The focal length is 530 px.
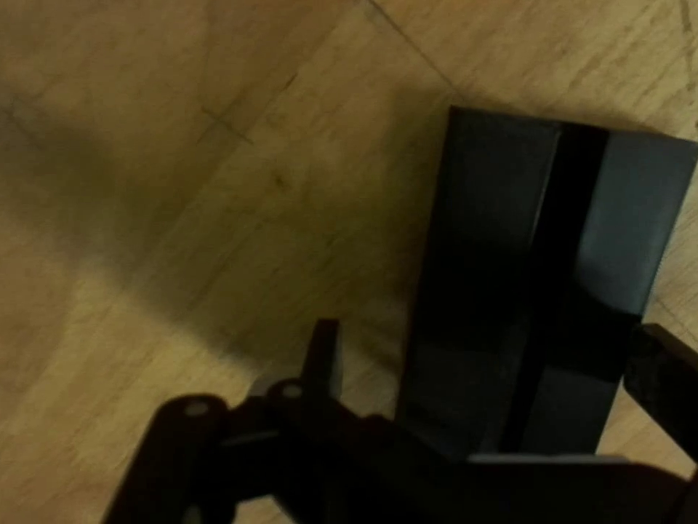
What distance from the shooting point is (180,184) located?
147mm

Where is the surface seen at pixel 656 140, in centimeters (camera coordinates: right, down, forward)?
(7.4, -2.9, 12.5)

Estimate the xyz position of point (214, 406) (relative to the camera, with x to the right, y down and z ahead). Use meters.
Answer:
(-0.027, 0.029, 0.110)

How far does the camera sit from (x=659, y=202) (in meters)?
0.13

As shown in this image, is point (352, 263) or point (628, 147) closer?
point (628, 147)

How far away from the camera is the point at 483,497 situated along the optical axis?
73 millimetres

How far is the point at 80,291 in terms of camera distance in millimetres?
158

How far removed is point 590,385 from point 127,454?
0.15 m

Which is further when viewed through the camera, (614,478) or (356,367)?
(356,367)

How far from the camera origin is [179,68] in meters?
0.14

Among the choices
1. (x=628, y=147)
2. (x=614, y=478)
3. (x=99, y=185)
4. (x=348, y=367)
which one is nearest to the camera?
(x=614, y=478)

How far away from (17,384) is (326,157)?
0.383 feet

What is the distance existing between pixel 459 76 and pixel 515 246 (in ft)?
0.15

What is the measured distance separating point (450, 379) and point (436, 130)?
0.229 feet

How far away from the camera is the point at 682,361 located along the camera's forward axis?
126mm

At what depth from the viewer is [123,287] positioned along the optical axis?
158 mm

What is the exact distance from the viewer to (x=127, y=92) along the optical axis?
0.454ft

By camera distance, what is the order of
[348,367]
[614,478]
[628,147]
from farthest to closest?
[348,367] > [628,147] > [614,478]

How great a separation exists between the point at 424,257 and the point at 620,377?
0.07 m

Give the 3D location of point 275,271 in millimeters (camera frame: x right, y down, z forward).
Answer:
(-21, 3, 157)

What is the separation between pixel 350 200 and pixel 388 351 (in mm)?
50

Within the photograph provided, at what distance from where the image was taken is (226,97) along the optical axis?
0.14m

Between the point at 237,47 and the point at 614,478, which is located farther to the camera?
the point at 237,47
